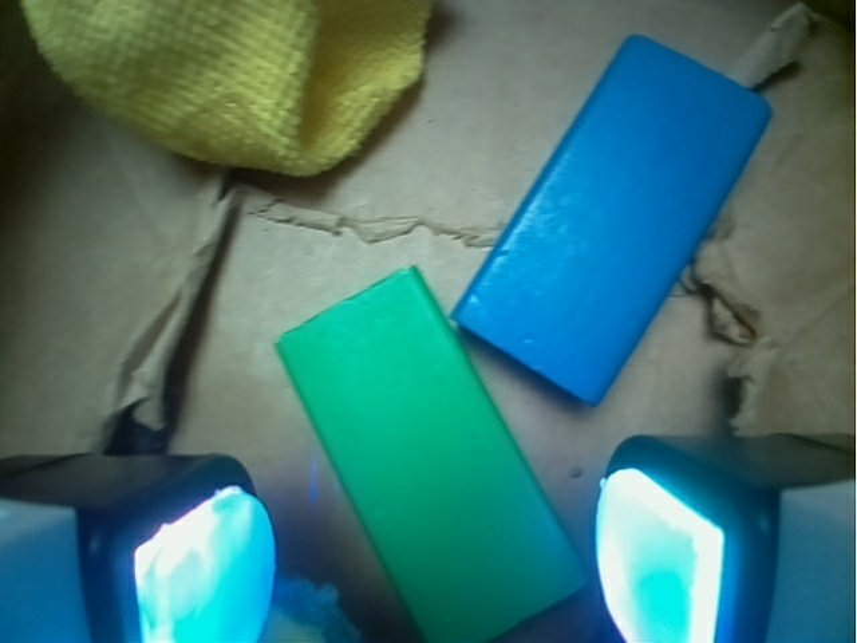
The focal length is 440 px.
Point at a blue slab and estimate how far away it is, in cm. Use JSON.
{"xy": [617, 213], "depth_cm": 7.3}
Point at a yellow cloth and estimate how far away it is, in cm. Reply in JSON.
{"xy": [277, 86], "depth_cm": 7.8}
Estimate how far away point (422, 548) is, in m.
0.07
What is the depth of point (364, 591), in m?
0.09
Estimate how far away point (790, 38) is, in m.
0.08
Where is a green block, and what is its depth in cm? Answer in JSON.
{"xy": [477, 555], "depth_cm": 7.0}
